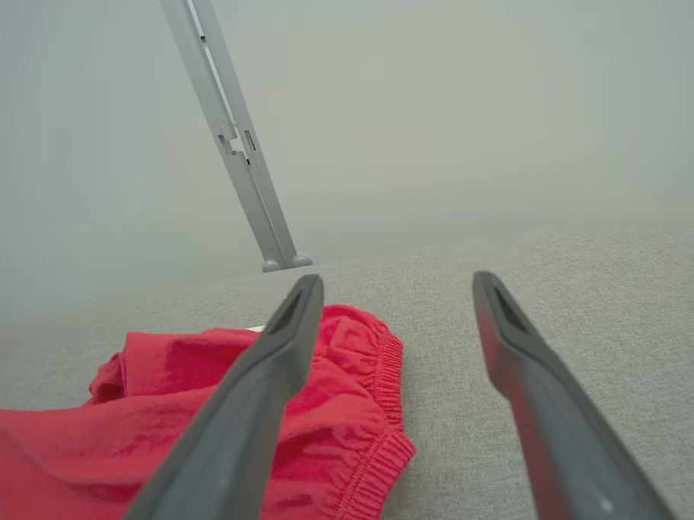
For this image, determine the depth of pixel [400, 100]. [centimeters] The camera is 63.5 cm from pixel [400, 100].
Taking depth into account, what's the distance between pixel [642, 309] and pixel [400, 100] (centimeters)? Close to 50.0 cm.
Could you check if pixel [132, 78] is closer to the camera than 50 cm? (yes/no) No.
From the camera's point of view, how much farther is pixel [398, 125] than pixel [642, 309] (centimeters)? Pixel [398, 125] is farther by 38.2 cm.
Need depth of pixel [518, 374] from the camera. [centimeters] Maybe 7.4 cm.
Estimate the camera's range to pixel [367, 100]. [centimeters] 64.3 cm.
